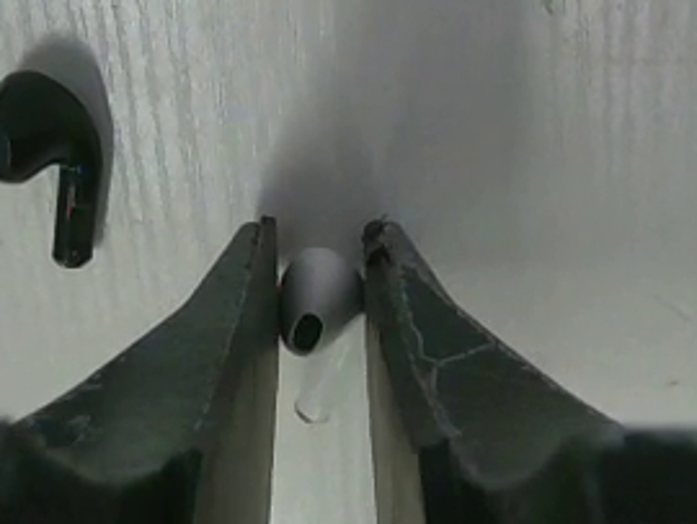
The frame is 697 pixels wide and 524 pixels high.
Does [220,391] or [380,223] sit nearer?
[220,391]

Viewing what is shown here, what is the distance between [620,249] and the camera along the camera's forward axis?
151 millimetres

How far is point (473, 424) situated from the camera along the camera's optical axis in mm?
79

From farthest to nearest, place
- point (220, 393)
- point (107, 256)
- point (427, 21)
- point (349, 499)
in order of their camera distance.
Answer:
point (349, 499) → point (107, 256) → point (427, 21) → point (220, 393)

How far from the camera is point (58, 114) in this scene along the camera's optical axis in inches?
5.36

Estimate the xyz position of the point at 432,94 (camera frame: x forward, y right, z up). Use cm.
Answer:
(13.9, 1.2, 2.3)

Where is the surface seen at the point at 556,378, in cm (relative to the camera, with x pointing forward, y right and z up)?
(16.4, 3.3, -1.8)

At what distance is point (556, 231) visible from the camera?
15.0 centimetres

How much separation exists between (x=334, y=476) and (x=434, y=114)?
0.229 ft

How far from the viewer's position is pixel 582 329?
15.9cm

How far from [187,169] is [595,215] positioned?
0.197 feet

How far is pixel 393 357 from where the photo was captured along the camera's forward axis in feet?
0.316

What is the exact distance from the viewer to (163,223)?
0.503 feet

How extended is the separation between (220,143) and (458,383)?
0.226 feet

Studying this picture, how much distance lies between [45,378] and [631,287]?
96mm

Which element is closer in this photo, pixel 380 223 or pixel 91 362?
pixel 380 223

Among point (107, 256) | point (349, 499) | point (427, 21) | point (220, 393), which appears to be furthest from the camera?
point (349, 499)

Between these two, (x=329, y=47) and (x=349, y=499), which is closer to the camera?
(x=329, y=47)

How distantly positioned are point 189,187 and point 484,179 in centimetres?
4.3

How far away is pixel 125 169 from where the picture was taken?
0.487ft

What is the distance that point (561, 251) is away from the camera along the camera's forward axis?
152 mm

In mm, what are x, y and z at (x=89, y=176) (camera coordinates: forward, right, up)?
(145, -38, 12)

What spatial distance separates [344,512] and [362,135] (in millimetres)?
73
